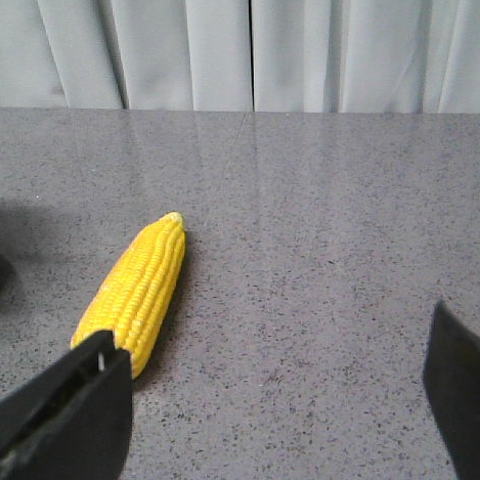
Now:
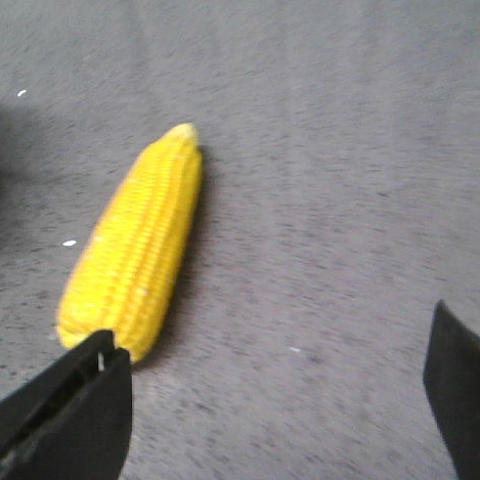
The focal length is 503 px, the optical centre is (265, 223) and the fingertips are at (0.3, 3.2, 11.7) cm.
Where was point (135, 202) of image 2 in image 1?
[135, 262]
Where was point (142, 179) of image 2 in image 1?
[141, 247]
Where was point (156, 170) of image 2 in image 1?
[151, 241]
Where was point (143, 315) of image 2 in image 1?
[138, 341]
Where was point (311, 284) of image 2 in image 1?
[272, 326]
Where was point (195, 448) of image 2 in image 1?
[176, 445]
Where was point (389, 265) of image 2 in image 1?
[333, 311]
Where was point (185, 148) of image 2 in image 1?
[175, 228]
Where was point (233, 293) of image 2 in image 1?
[209, 335]
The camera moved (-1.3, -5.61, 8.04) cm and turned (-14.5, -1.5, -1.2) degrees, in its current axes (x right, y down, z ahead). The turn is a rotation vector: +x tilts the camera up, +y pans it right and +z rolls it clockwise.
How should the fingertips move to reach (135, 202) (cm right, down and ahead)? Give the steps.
Same point in image 1: (135, 262)
Lens distortion: small
Without the rotation = (135, 262) rotated by (14.5, 1.5, 1.2) degrees = (148, 131)
Shift in y = 131 - 202 = -71 px
Pixels from centre = 131 - 223 = -92 px
Depth = (focal length * move down - pixels from centre * move ahead) / shift = (503 * (-5.61) - (-92) * 8.04) / (-71) = (-2821.83 - (-739.68)) / (-71) = -2082.15 / (-71) = 29.3 cm
Right of the camera = (x - centre x) * depth / focal length = (135 - 265) * 29.3 / 503 = -7.6 cm
Down from the camera = (y - centre y) * depth / focal length = (202 - 223) * 29.3 / 503 = -1.2 cm
Offset = (right, down, depth) - fingertips = (-7.6, -1.2, 29.3) - (0.3, 3.2, 11.7) = (-7.9, -4.4, 17.6) cm
Between the fingers? no
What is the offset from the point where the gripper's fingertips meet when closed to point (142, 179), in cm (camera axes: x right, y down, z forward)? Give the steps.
Same point in image 1: (141, 247)
Lens distortion: small
Without the rotation = (141, 247) rotated by (14.5, 1.5, 1.2) degrees = (153, 116)
Shift in y = 116 - 179 = -63 px
Pixels from centre = 116 - 223 = -107 px
Depth = (focal length * move down - pixels from centre * move ahead) / shift = (503 * (-5.61) - (-107) * 8.04) / (-63) = (-2821.83 - (-860.28)) / (-63) = -1961.55 / (-63) = 31.1 cm
Right of the camera = (x - centre x) * depth / focal length = (142 - 265) * 31.1 / 503 = -7.6 cm
Down from the camera = (y - centre y) * depth / focal length = (179 - 223) * 31.1 / 503 = -2.7 cm
Offset = (right, down, depth) - fingertips = (-7.6, -2.7, 31.1) - (0.3, 3.2, 11.7) = (-7.9, -5.9, 19.4) cm
Between the fingers? no
